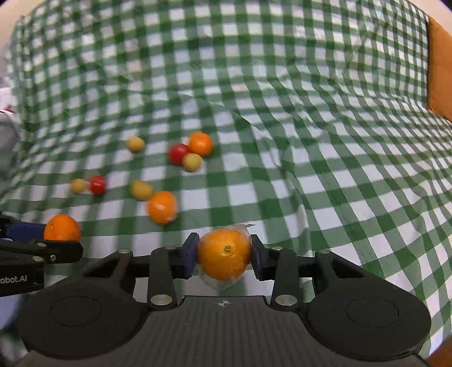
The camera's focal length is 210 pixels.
Question: Judging sizes from this photo as if everything were the same distance away, would you underestimate or overestimate the size of the yellowish fruit at (192,161) relative to the plastic-wrapped orange at (225,249)?
Answer: Underestimate

Question: To move the green-checked cloth at (308,96) to the centre of the picture, should it be slid left or right?
Answer: Left

Question: If y coordinates were measured upward from the bottom edge of the photo, which of the plastic-wrapped orange at (225,249) or the yellowish fruit at (192,161) would have the larger y?
Answer: The yellowish fruit

Question: If this scene were split into depth-ordered layers for compositing, would the layer for the plastic-wrapped orange at (225,249) sit above the layer for the yellowish fruit at (192,161)?
Answer: Yes

